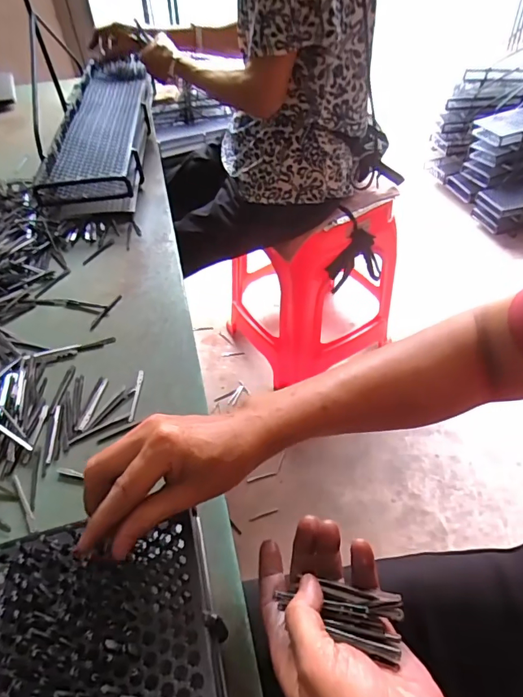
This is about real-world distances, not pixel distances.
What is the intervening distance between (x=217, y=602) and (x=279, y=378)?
0.91 metres

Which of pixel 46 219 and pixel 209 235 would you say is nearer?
pixel 46 219

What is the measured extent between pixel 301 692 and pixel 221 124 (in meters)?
2.31

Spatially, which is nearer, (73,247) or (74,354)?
(74,354)

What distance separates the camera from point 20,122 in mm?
1054

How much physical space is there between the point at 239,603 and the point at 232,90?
76.6 cm

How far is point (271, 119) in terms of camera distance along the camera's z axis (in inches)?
32.16

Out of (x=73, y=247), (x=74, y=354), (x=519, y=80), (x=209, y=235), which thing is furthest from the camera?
(x=519, y=80)

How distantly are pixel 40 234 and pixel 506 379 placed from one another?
0.67m

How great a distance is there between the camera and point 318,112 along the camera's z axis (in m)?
0.78

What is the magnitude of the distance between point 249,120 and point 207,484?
76.6cm

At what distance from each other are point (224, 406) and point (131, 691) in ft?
3.17

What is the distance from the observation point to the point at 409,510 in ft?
3.33

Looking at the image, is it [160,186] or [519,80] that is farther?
[519,80]

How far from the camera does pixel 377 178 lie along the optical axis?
97.9cm

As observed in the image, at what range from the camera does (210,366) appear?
1.35 meters

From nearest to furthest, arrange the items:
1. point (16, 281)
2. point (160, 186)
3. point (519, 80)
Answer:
point (16, 281) → point (160, 186) → point (519, 80)

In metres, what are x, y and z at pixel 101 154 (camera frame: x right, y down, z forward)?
(-0.281, -0.341, 0.790)

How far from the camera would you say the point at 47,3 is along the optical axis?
1.78m

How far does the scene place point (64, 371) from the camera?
0.52 meters

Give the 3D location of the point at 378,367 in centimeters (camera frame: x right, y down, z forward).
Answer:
(9.3, 1.5, 35.5)

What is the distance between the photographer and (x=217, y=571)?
36.7 centimetres

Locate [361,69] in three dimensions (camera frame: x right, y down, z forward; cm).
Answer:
(17.3, -48.1, 77.6)
